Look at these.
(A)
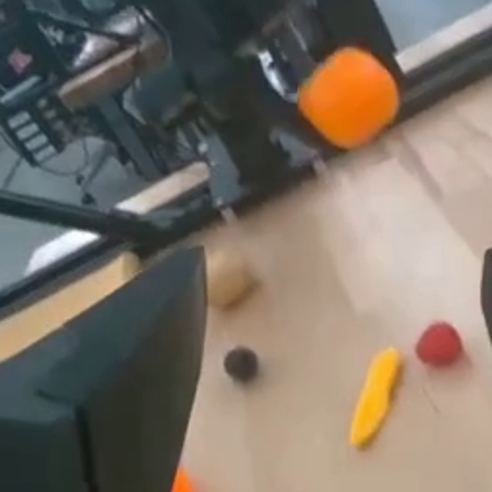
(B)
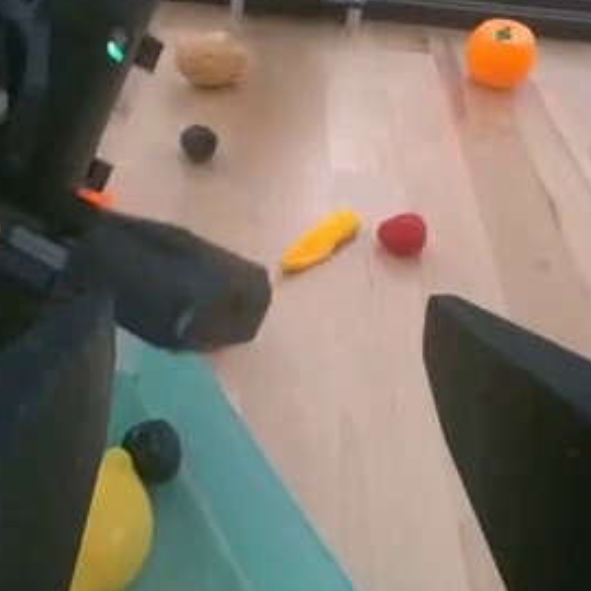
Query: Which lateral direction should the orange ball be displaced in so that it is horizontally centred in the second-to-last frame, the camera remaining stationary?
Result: Left.
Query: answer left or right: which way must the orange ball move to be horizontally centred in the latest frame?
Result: Left.
